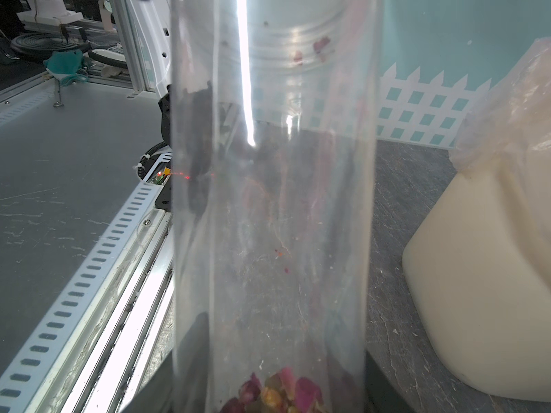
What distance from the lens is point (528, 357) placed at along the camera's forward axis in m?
0.193

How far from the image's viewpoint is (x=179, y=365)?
0.241 ft

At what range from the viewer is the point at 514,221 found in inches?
7.43

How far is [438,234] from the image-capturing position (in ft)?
0.908

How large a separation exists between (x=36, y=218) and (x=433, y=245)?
1.780 ft

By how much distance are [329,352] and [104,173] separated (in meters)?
0.477

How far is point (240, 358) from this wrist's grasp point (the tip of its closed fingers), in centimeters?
2.8

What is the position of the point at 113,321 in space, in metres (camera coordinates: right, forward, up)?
(-0.184, 0.260, -0.121)

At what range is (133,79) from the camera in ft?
2.013

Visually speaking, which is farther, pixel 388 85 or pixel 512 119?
pixel 388 85

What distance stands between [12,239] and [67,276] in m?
0.106

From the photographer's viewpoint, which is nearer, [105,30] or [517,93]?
[517,93]

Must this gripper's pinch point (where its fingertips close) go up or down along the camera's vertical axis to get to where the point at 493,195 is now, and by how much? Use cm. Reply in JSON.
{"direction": "up", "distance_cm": 5.7}

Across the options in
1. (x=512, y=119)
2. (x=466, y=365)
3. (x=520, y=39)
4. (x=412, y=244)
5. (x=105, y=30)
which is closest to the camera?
(x=512, y=119)

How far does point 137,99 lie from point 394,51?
659 mm

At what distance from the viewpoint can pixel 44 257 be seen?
0.294 metres

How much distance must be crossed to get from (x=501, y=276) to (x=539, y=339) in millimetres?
44

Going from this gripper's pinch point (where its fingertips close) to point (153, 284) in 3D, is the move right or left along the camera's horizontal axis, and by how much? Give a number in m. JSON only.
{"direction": "left", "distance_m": 0.154}

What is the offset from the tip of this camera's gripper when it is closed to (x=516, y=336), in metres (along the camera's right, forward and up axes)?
(0.197, 0.098, -0.050)

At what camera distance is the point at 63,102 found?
546 millimetres

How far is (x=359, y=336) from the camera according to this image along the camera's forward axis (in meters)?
0.274

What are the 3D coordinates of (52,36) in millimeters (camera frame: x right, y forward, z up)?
(-913, 899, 648)

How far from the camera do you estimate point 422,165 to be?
22.02 inches

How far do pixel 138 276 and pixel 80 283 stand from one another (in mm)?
65

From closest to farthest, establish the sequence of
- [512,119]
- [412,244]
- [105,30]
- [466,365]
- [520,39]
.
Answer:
[512,119] < [466,365] < [412,244] < [520,39] < [105,30]

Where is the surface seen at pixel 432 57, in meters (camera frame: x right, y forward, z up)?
(0.375, 0.555, 0.334)

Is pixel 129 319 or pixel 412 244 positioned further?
pixel 412 244
